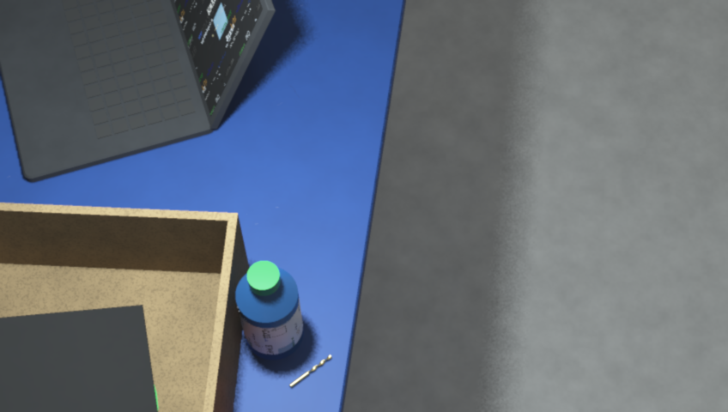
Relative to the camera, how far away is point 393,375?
214.1cm

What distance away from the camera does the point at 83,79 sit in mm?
1383

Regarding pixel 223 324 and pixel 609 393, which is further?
pixel 609 393

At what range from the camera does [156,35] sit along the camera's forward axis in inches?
55.67

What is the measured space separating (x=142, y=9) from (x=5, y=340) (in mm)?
466

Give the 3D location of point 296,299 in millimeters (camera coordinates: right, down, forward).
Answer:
(-64, 89, 1156)

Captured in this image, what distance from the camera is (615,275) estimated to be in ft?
7.321

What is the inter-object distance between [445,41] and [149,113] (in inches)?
48.60

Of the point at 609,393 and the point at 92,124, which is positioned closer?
the point at 92,124

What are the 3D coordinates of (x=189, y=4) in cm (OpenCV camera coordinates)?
(-19.9, -23.0, 138.7)

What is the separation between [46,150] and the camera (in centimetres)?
133.8

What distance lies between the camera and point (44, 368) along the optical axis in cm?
113.6

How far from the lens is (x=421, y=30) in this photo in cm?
251.6

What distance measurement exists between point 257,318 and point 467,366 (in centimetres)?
105.7

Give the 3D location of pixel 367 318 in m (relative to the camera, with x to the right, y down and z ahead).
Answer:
(0.007, 0.202, 2.196)

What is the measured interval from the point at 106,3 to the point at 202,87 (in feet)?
0.588

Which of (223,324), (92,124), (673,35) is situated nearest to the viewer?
(223,324)

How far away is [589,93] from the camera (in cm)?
243.2

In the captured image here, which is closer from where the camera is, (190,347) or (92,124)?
(190,347)

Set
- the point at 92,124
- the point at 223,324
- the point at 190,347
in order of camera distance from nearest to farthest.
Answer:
the point at 223,324
the point at 190,347
the point at 92,124

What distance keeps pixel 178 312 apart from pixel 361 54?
37.8cm

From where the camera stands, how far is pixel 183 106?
1.363 m

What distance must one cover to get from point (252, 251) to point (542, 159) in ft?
3.857
